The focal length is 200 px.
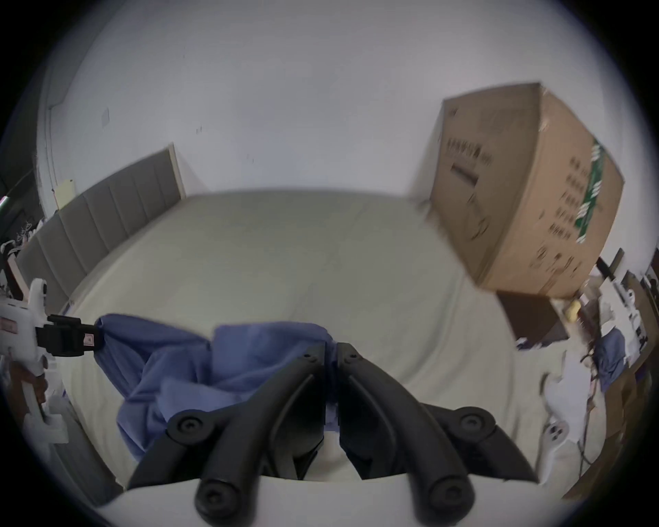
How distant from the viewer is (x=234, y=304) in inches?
14.41

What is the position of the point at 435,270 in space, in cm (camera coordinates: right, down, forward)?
(26.8, 1.7, 44.6)

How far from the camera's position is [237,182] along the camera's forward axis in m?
0.972

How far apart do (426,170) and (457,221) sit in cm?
37.9

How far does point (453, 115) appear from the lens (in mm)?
507

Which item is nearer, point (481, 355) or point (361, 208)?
point (481, 355)

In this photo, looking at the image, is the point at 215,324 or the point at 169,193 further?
the point at 169,193

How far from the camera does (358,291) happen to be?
398 millimetres

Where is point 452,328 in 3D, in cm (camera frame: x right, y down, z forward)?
(23.8, 12.5, 31.5)

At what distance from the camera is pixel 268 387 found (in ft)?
0.218

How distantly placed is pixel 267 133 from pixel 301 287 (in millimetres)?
819

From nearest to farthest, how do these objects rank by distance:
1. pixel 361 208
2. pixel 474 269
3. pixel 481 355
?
pixel 481 355, pixel 474 269, pixel 361 208

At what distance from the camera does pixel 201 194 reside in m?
1.041

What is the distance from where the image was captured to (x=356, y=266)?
1.500 ft

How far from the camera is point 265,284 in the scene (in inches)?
16.14

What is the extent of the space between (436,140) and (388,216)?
0.472m

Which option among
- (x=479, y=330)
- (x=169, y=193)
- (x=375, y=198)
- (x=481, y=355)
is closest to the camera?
(x=481, y=355)

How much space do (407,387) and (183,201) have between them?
1.338 meters

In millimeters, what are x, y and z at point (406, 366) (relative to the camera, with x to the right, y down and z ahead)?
(123, 164, 269)

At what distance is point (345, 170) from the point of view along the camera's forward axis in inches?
33.71

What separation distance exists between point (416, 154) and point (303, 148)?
525 millimetres

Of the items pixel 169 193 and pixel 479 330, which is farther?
pixel 169 193

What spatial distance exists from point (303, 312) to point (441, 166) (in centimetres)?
81.9
